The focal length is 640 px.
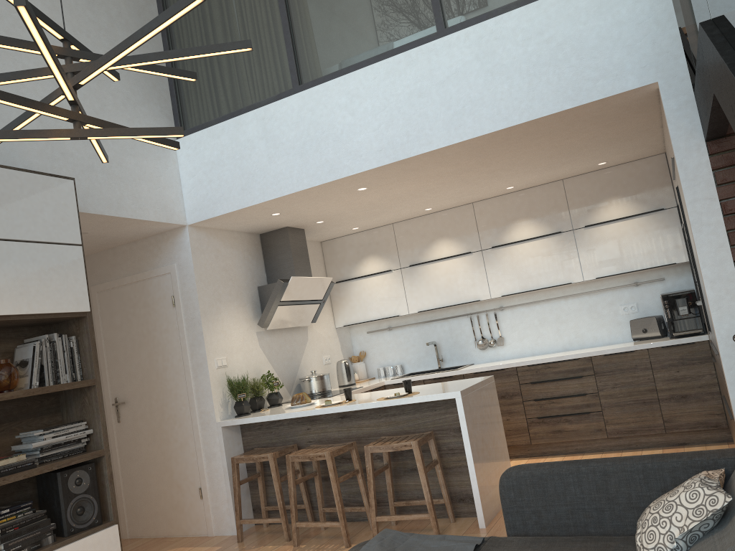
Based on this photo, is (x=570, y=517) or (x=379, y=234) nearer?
(x=570, y=517)

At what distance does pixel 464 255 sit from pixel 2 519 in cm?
434

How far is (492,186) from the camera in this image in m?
5.58

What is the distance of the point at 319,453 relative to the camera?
415 cm

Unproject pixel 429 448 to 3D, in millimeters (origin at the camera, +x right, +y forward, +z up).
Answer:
(423, 4338, -1181)

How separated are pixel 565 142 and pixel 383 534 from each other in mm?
3075

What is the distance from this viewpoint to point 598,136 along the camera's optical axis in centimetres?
451

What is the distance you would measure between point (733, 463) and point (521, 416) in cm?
348

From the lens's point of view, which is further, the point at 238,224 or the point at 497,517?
the point at 238,224

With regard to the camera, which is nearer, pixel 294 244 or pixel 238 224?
pixel 238 224

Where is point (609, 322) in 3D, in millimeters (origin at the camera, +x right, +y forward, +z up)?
(2240, 5885, -435)

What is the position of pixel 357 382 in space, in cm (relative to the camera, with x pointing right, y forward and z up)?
(-11, 663, -111)

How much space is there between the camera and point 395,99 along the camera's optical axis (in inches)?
167

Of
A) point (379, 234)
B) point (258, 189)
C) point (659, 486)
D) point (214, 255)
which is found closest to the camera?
point (659, 486)

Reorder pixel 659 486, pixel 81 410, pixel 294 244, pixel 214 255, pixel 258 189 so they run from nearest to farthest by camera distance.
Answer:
1. pixel 659 486
2. pixel 81 410
3. pixel 258 189
4. pixel 214 255
5. pixel 294 244

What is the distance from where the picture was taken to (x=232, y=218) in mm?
5063

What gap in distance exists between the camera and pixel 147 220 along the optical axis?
466 cm

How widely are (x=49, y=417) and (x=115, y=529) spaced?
0.74 meters

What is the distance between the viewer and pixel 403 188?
5047 mm

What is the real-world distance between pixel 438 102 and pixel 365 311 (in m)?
2.97

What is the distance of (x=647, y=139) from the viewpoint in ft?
15.9

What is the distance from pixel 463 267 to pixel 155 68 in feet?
14.6

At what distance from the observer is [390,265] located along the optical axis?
653cm
